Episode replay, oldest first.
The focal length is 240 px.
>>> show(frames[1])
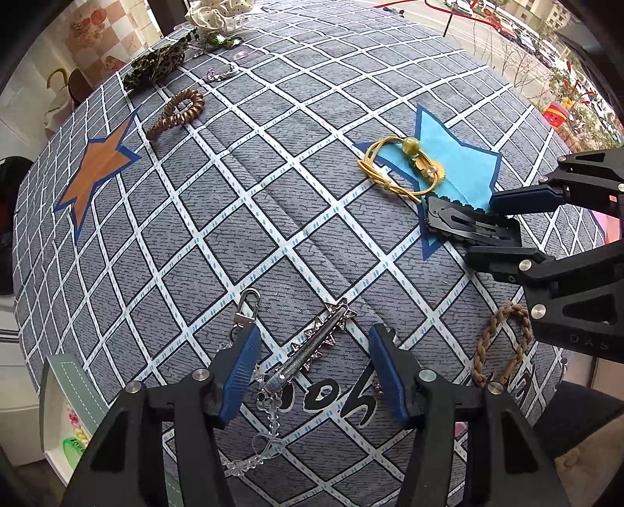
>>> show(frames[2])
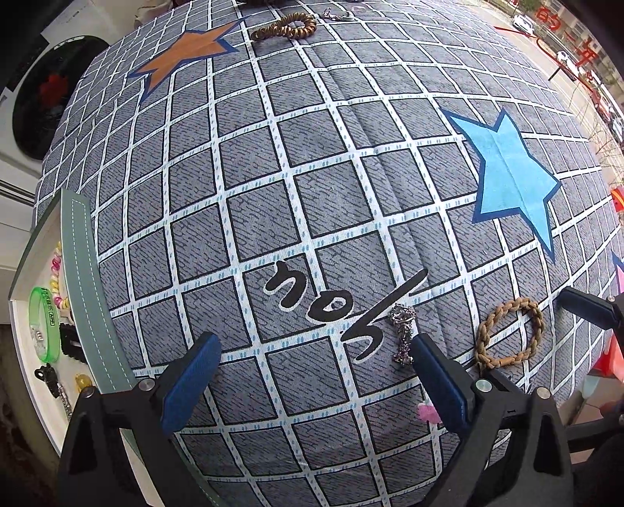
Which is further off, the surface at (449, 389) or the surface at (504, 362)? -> I'd go with the surface at (504, 362).
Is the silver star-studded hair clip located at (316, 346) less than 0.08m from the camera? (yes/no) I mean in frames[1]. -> no
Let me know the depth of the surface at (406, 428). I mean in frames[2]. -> It's 0.107m away.
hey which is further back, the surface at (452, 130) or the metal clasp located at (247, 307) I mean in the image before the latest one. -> The surface at (452, 130), it's more distant.
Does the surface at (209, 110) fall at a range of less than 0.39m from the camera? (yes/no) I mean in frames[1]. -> yes
